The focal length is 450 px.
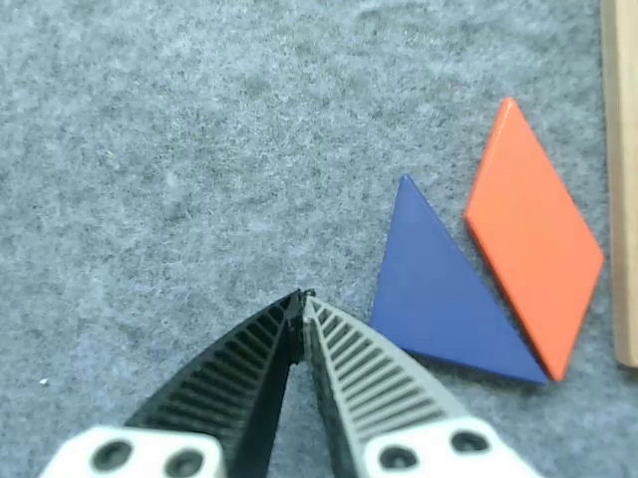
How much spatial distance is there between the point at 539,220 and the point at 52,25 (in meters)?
0.162

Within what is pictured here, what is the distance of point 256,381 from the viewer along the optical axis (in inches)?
3.64

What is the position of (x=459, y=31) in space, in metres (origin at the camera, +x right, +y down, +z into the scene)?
(0.040, -0.059, 0.129)

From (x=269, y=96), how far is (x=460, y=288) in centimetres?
7.9

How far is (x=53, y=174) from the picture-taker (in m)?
0.145

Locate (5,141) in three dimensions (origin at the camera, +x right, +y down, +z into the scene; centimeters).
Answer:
(-10.4, -3.2, 14.9)

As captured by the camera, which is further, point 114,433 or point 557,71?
point 557,71

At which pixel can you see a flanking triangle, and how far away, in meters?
[439,295], 0.117 meters

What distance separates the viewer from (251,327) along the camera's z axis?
11.1cm

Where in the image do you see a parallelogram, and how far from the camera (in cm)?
(534, 234), 11.5 cm

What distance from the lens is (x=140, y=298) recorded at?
0.139 meters

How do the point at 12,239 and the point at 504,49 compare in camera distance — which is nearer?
the point at 504,49

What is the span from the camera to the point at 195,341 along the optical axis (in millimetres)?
136

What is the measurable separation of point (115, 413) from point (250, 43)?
0.120m

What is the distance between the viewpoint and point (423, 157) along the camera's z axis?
0.422 feet

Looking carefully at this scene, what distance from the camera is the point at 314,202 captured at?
0.133 m

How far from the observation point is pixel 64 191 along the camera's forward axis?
14.4 cm

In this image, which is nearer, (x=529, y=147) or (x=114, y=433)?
(x=114, y=433)
